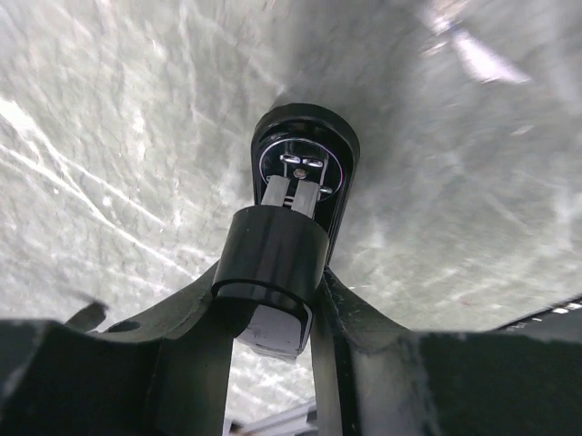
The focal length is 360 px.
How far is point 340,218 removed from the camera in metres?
0.142

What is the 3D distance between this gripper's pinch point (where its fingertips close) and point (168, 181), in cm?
6.2

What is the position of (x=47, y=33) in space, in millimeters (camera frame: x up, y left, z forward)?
(65, 84, 122)

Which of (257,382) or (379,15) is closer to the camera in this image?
(379,15)

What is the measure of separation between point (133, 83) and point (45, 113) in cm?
5.0

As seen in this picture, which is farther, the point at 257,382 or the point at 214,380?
the point at 257,382

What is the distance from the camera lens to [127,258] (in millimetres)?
221

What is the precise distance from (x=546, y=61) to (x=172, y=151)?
0.434 feet

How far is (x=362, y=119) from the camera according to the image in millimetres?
122

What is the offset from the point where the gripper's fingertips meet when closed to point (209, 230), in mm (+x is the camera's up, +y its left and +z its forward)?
(13, 35, 34)

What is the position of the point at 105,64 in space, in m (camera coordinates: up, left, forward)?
(0.056, 0.066, 0.126)

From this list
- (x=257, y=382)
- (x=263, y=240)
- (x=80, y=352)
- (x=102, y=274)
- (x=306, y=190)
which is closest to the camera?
(x=80, y=352)

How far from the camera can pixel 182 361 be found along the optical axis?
68 millimetres

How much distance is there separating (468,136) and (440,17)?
40mm

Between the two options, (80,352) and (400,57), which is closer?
(80,352)

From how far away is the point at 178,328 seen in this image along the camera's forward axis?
7.4 cm

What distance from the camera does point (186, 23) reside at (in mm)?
110

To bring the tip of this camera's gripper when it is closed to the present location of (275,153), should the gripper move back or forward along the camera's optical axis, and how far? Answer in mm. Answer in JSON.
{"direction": "back", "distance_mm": 35}

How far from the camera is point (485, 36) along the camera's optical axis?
96mm

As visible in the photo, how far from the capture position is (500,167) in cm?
12.4

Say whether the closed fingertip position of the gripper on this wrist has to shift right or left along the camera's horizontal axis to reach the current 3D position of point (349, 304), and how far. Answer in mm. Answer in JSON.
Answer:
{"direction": "right", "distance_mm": 21}

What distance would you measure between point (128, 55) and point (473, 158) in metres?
0.125

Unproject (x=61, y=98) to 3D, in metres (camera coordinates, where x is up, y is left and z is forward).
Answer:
(0.049, 0.091, 0.141)

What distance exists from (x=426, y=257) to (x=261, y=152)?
0.097 m

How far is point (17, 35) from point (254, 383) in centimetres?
32.2

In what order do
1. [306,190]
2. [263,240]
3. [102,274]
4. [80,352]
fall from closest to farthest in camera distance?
[80,352] < [263,240] < [306,190] < [102,274]

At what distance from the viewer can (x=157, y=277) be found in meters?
0.231
